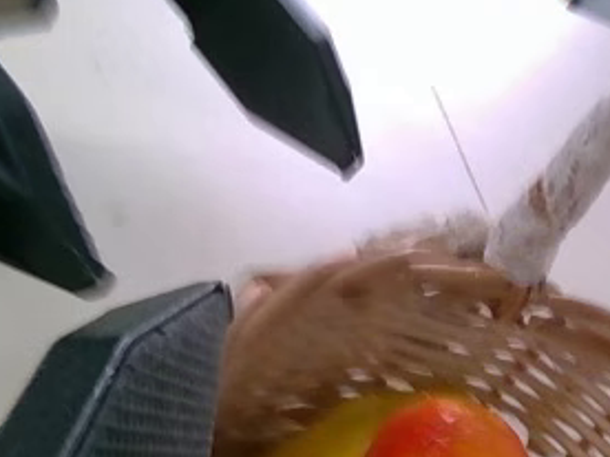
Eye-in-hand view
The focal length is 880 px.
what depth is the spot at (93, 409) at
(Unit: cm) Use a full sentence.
Looking through the camera, the spot at (93, 409) is about 6.9 centimeters away.
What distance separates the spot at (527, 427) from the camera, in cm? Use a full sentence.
The camera sees the spot at (527, 427) at a depth of 26.1 centimeters.
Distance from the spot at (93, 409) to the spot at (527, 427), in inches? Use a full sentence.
Going straight from the spot at (527, 427) to the spot at (93, 409) covers 8.5 inches.
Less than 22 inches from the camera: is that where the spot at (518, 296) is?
yes
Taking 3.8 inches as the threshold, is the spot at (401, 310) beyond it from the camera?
yes
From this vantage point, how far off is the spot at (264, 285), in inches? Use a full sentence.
From the viewpoint of this photo, the spot at (264, 285) is 7.8 inches away.
